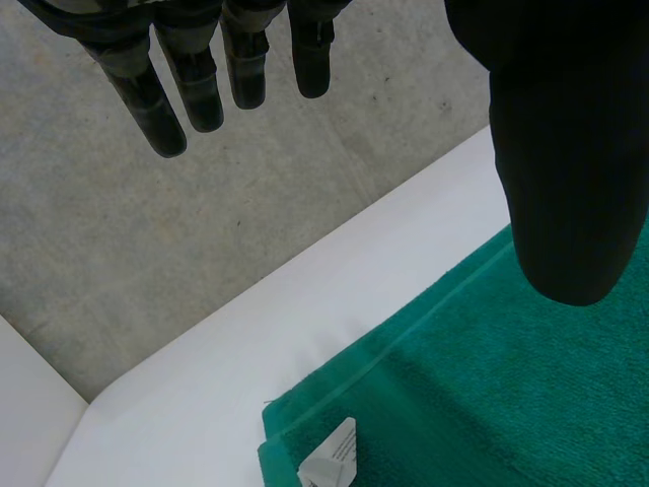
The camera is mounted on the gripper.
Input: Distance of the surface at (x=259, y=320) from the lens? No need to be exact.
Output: 54cm.
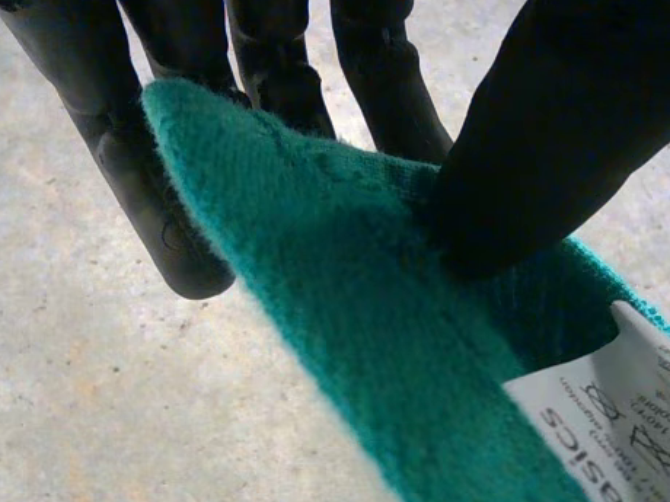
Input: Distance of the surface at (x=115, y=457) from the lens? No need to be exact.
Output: 70cm.
